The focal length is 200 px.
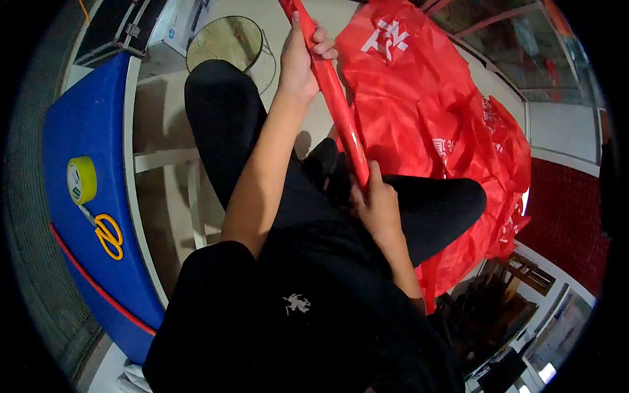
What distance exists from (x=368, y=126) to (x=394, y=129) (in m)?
0.129

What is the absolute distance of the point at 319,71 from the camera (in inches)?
9.75

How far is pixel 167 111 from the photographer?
0.811m

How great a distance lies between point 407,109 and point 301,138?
20.43 inches

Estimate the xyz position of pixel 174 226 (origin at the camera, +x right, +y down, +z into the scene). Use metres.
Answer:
(-0.739, 0.205, 0.915)

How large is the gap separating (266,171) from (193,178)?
0.583 metres

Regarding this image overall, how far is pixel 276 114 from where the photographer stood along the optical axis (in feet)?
0.872

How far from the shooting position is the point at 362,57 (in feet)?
2.680

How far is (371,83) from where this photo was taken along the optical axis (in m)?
0.798

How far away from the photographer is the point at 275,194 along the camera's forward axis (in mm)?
309

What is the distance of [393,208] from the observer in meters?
0.304

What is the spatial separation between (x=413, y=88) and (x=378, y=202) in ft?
2.720

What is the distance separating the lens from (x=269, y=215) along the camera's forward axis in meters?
0.315

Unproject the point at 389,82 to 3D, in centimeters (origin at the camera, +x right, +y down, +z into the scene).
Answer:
(38.2, -50.5, 80.4)

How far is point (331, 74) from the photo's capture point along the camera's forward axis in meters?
0.251

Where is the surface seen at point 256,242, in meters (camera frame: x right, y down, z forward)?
(-0.084, 0.086, 0.310)

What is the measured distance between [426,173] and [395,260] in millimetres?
812

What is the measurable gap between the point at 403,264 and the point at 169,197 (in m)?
1.086
